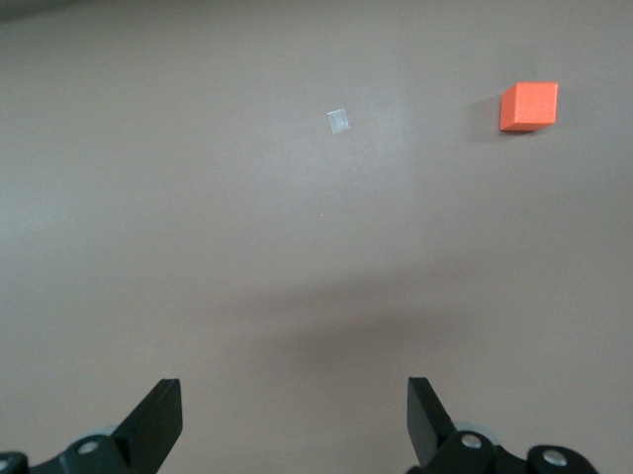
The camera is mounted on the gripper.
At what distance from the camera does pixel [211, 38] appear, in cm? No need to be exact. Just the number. 53
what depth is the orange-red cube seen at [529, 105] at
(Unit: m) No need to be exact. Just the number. 0.47
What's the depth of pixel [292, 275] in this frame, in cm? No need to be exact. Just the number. 56
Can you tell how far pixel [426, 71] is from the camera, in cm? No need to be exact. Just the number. 51
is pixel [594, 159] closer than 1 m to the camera yep
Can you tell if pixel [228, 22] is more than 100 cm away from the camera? nope
